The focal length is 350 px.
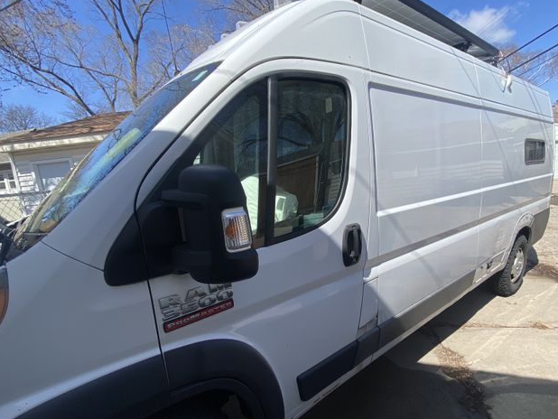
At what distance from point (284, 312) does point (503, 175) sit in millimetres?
3116

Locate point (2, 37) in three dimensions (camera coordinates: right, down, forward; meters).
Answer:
(-9.32, -5.80, 12.99)

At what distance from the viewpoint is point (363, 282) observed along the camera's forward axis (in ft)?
6.80

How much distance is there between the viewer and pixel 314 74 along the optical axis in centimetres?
183

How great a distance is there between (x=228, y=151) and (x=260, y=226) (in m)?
0.36

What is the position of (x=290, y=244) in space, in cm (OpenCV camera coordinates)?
(6, 17, 170)

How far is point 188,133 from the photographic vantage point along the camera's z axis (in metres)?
1.42

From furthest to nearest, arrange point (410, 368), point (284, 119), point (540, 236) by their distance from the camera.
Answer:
point (540, 236) > point (410, 368) > point (284, 119)

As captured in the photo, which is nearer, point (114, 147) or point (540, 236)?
point (114, 147)

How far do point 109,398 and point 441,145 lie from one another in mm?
2579

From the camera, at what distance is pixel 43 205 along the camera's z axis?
1.95 m

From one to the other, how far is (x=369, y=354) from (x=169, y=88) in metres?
1.99

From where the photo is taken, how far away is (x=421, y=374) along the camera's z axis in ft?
9.80

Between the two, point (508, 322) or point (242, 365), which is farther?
point (508, 322)

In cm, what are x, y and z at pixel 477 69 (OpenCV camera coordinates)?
(186, -130, 322)

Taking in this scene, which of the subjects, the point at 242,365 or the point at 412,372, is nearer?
the point at 242,365

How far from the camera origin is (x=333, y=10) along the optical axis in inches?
76.3

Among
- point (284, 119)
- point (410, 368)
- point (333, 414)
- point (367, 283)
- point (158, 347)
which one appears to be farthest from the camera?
point (410, 368)

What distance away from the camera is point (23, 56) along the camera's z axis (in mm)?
16181

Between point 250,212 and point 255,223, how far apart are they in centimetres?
5

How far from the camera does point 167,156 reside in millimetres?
1375

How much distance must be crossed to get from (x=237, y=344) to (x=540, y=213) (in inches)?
203

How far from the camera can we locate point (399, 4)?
2.86 m
